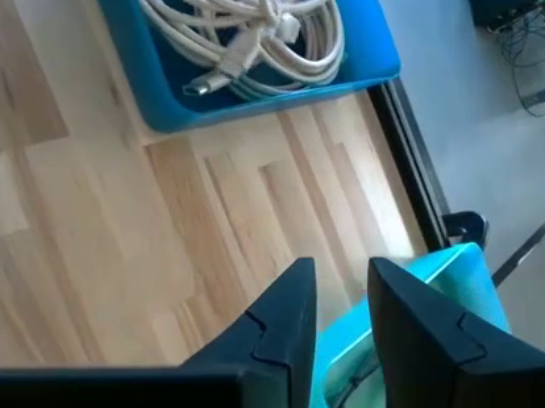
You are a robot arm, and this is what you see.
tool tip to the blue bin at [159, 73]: 21.5 centimeters
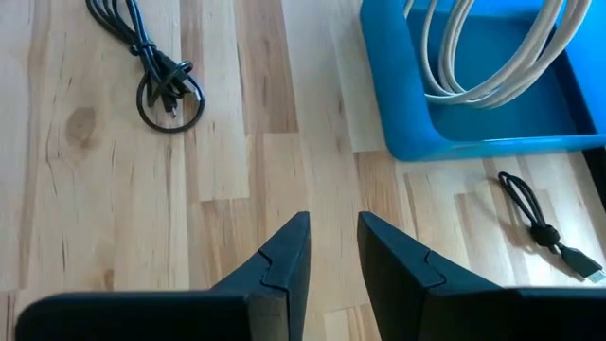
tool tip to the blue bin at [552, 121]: 34.7 centimeters
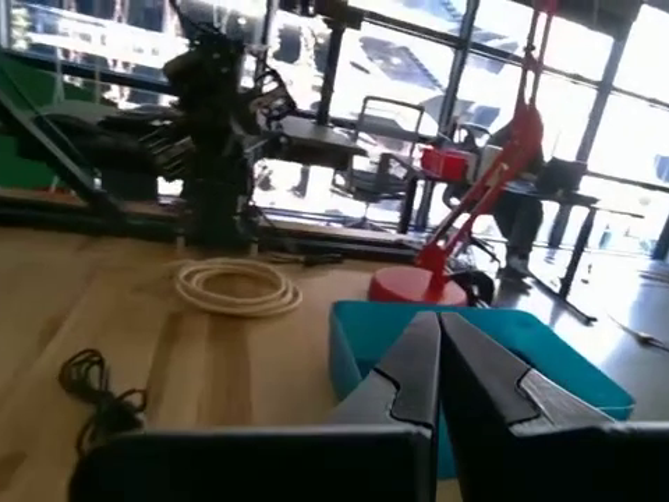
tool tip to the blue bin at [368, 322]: 38.9 centimeters
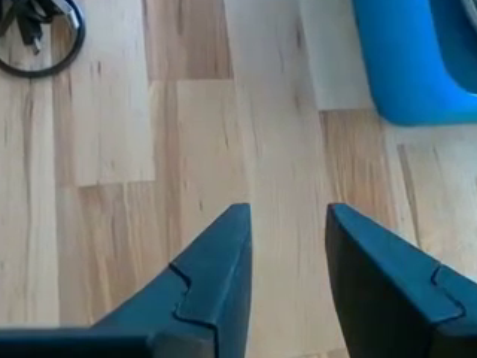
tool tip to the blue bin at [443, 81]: 13.2 centimeters
